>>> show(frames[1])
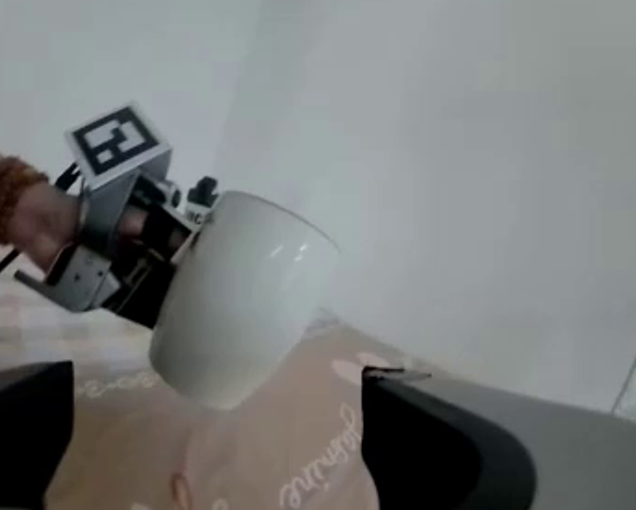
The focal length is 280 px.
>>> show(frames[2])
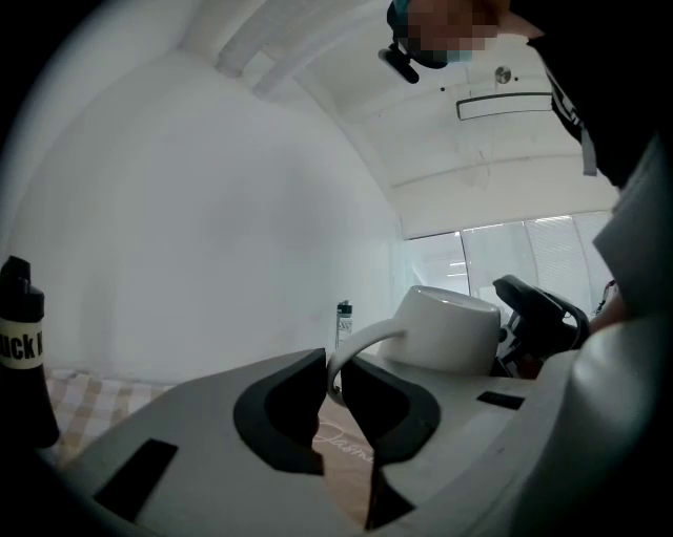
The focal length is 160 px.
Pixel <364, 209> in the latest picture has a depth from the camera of 50.5 in.
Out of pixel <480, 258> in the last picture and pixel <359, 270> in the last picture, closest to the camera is pixel <359, 270> in the last picture.
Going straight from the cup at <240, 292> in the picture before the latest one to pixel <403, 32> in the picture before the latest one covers 30.2 in.
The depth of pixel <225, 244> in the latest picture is 15.6 in.
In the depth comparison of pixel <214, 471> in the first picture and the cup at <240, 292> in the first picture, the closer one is the cup at <240, 292> in the first picture.
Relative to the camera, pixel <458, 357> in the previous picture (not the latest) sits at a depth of 20.7 in.
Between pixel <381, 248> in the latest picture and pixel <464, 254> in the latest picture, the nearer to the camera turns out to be pixel <381, 248> in the latest picture.
